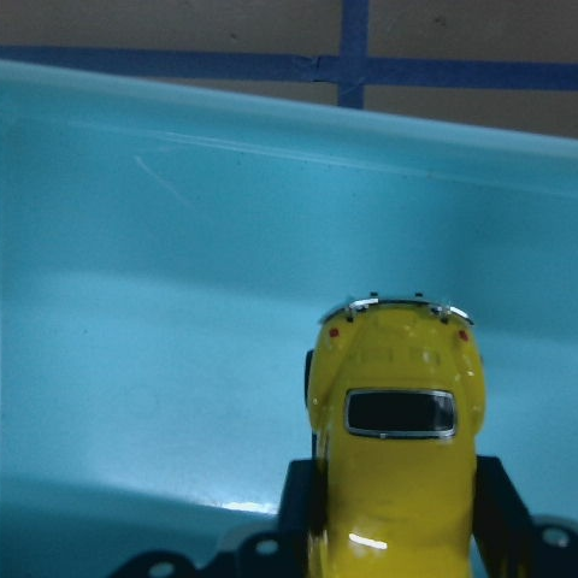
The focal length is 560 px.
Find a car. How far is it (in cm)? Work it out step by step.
Location: (393, 379)
Edge pixels: (313, 435), (475, 435)
Span in pixels = 475 − 313 = 162 px
Real span ≈ 4.2 cm
Distance = focal length × real span / span in pixels = 560 × 4.2 / 162 = 14.5 cm
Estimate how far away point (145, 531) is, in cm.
25.3
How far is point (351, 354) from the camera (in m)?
0.143
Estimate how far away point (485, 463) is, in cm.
15.2
